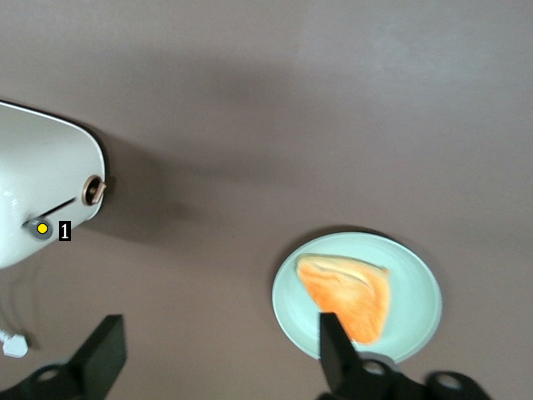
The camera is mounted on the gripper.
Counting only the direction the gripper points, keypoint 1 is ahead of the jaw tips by 7.0 inches.
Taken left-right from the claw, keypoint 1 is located 7.4 inches to the left.
